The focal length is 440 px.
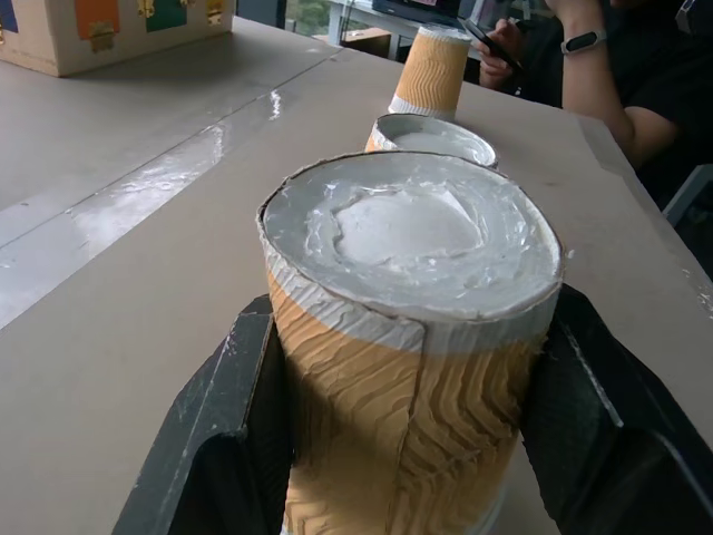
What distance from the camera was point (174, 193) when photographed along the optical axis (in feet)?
0.842

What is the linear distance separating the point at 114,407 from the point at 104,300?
55mm

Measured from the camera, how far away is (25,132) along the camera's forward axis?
0.278m

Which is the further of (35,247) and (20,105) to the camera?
(20,105)

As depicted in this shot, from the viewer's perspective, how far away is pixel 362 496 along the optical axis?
0.075 metres

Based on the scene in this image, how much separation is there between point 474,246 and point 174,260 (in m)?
0.170

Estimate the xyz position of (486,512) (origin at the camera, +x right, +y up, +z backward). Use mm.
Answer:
(26, -48, -86)

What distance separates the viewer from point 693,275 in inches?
11.91

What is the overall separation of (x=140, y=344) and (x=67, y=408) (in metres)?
0.032

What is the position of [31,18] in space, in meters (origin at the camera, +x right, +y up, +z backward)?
(-0.249, 0.191, -0.334)

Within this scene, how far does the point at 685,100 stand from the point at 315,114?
72.6 cm

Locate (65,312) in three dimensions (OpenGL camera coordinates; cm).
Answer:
(-11.4, -1.8, -17.0)

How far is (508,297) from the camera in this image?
6.5 centimetres

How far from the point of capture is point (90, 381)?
149 mm

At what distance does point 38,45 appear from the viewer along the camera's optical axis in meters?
0.345

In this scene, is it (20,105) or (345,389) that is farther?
(20,105)

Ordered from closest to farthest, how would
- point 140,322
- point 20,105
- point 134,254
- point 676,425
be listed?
point 676,425 → point 140,322 → point 134,254 → point 20,105

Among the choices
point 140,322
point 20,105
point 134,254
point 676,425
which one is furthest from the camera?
point 20,105

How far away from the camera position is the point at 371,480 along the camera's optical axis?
0.240 ft

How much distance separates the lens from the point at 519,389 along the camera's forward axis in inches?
2.89

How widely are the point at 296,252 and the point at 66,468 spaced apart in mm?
111

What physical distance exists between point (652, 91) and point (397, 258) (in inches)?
37.20

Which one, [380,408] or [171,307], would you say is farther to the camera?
[171,307]
